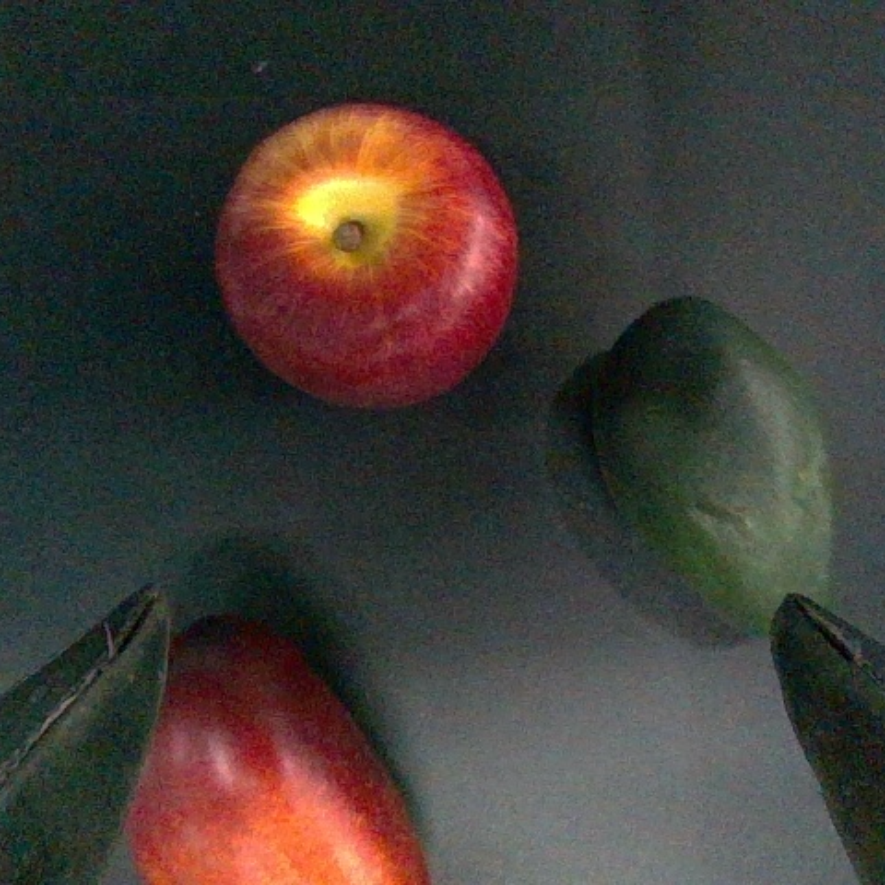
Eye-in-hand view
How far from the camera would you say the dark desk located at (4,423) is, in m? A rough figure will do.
~0.23 meters

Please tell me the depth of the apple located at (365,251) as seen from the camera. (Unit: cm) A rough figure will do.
~17 centimeters

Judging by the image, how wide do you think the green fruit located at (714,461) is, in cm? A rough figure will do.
~8 centimeters

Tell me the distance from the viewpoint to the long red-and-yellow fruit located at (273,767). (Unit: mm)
~177 millimeters

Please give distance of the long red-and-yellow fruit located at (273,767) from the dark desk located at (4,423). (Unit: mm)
~141 millimeters

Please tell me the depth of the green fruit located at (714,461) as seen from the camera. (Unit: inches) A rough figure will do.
~7 inches

